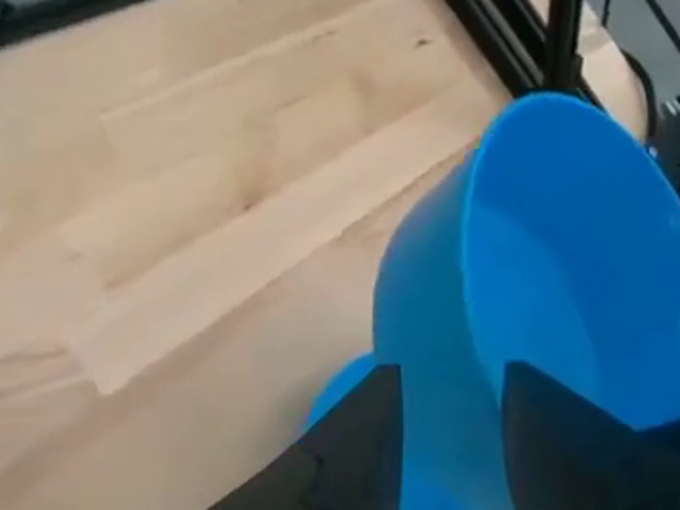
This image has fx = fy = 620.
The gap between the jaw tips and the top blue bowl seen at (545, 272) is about 4.3 inches.
